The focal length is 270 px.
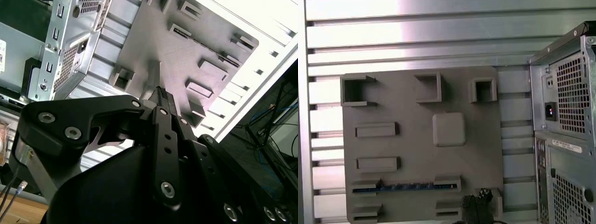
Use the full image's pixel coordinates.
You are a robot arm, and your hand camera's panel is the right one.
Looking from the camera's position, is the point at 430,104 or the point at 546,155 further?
the point at 430,104

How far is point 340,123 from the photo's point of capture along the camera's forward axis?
0.384 m

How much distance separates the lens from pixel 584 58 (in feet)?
0.704

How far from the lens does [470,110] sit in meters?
0.374

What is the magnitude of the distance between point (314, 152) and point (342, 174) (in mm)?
50

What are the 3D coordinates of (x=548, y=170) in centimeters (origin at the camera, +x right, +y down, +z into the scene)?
(12.2, 7.0, 31.9)

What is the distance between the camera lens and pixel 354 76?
0.341 metres

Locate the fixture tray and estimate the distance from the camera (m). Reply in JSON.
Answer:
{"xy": [420, 159], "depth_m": 0.375}

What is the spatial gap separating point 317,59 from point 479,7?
0.801ft

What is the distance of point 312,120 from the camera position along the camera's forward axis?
0.387 meters

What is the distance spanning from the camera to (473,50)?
37.9cm

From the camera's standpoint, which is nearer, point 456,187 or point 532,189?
point 456,187

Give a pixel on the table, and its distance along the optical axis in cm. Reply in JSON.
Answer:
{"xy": [412, 4], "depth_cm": 38.0}

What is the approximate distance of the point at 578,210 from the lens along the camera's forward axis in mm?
246

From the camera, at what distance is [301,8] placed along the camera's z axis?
15.14 inches

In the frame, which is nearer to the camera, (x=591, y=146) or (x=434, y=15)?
(x=591, y=146)

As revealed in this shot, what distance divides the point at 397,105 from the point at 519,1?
0.752 ft

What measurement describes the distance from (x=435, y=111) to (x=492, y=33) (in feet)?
0.452

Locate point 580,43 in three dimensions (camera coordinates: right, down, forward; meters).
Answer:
(0.113, -0.058, 0.218)
